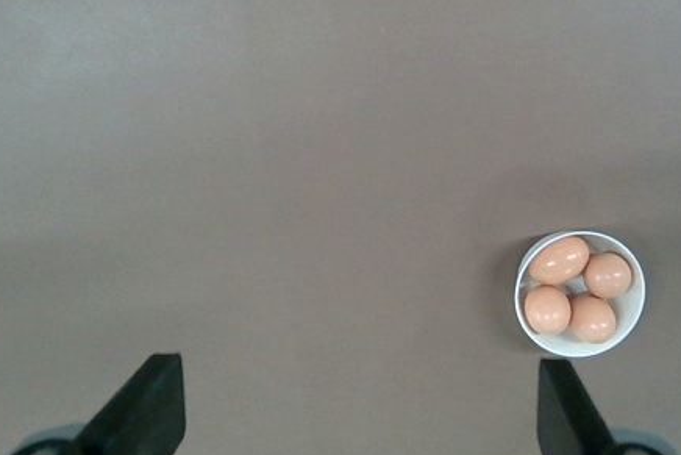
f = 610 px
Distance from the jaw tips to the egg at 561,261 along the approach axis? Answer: approx. 371 millimeters
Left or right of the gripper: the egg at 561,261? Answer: right
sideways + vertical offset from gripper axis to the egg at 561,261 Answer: right 154 millimeters, then down 84 millimeters
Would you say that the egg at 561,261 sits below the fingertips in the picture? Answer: no
